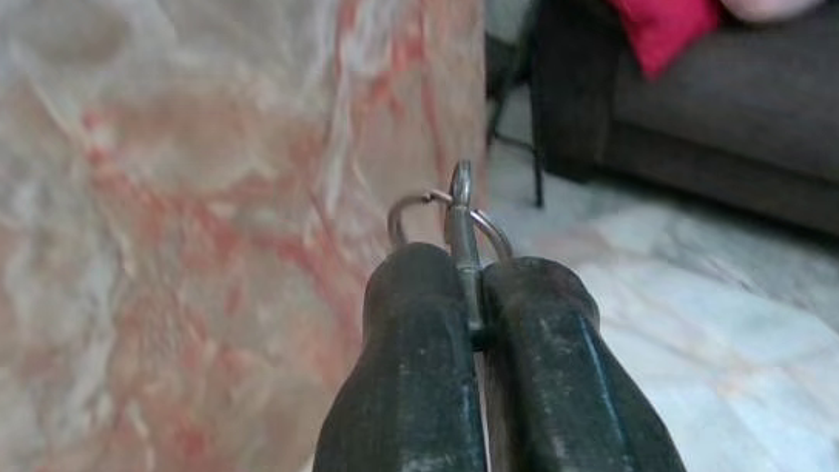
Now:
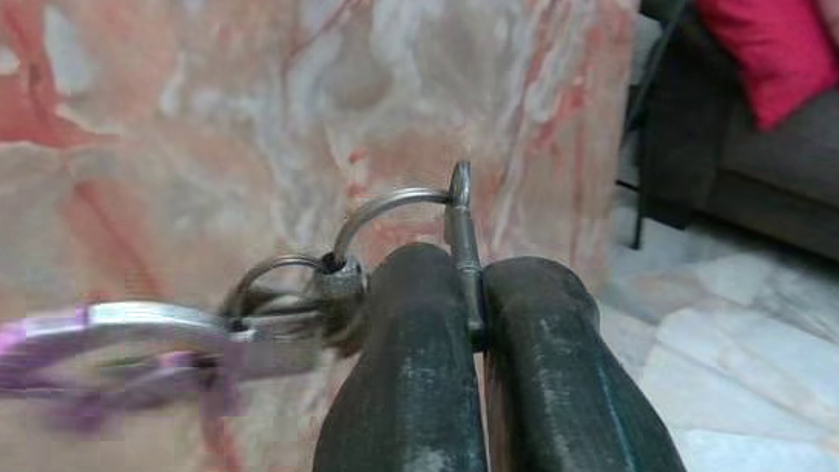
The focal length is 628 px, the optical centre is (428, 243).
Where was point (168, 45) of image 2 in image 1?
out of view
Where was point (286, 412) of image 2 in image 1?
[49, 414]
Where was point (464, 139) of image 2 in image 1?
[260, 96]
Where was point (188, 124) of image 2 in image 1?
out of view
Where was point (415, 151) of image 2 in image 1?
[185, 111]
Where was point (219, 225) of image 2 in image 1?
out of view
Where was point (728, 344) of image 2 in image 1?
[626, 296]
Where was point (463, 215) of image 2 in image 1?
moved
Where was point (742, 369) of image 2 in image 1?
[639, 320]
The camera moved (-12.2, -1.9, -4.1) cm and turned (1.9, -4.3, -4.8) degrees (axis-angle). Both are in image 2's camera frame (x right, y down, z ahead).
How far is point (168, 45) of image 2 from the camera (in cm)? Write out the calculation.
Match in image 1: out of view, so can't triangulate
Depth ≈ 30.6 cm
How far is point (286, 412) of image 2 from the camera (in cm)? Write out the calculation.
Match in image 1: (49, 414)
Lens distortion: small
Corrected for the turn = (49, 414) rotated by (-1.9, 4.3, 4.8) degrees = (95, 399)
Parallax in x = 95 - 286 = -191 px
Pixels from centre = 95 - 428 = -333 px
Depth = (focal length · move right - pixels from centre · move ahead) / parallax = (628 · (-12.2) - (-333) · (-4.1)) / (-191) = (-7661.6 - 1365.3) / (-191) = -9026.9 / (-191) = 47.3 cm
